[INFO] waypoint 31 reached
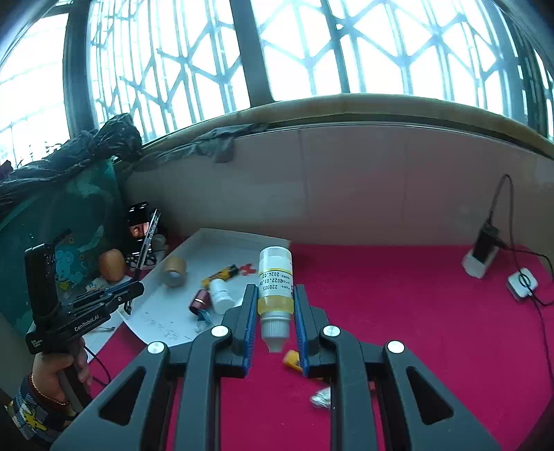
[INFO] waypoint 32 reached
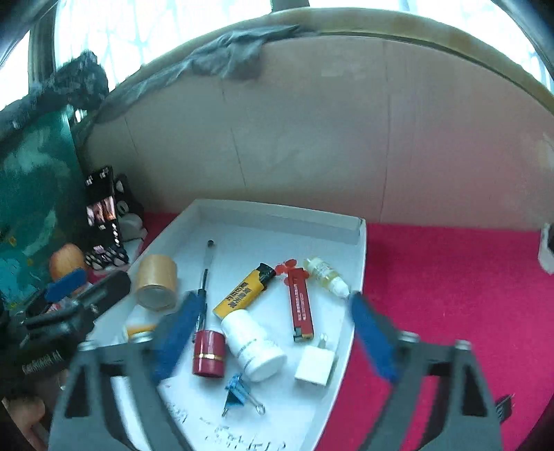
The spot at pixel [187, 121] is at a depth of 24.5 cm.
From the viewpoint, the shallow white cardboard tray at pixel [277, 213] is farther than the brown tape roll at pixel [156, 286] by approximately 8.4 cm.
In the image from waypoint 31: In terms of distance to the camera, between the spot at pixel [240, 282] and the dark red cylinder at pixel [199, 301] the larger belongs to the spot at pixel [240, 282].
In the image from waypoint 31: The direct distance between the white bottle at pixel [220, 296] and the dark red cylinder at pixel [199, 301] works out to 4.1 cm.
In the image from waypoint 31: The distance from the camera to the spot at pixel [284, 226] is 46.0 cm.
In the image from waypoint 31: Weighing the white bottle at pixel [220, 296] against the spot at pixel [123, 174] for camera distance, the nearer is the white bottle at pixel [220, 296].
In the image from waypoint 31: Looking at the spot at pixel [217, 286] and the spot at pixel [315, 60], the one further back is the spot at pixel [315, 60].
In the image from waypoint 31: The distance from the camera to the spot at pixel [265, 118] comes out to 37.9 cm.
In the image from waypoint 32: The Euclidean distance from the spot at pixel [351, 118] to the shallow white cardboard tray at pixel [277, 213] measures 14.9 cm.
